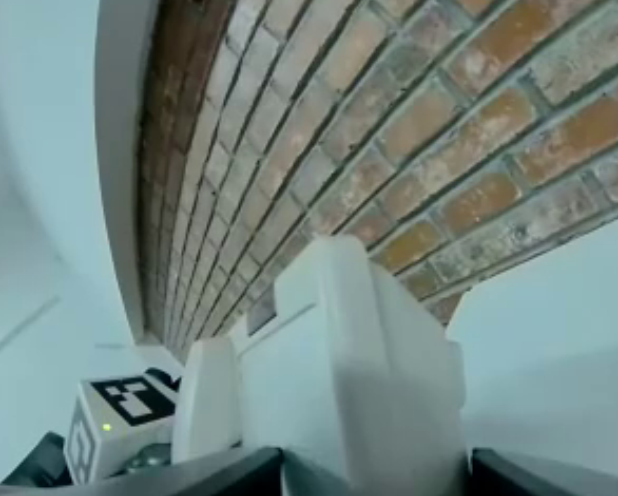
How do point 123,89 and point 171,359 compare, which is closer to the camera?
Point 123,89
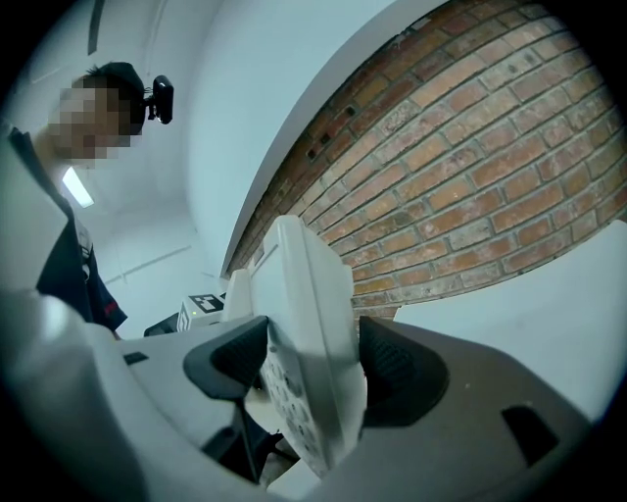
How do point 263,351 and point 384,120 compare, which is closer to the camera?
Point 263,351
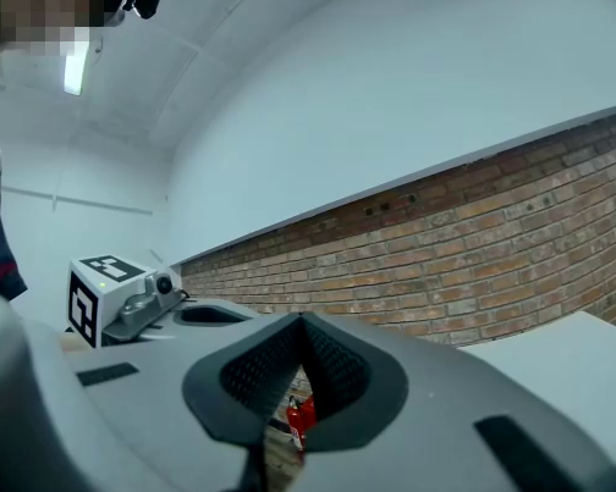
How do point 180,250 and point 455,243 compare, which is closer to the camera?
Point 455,243
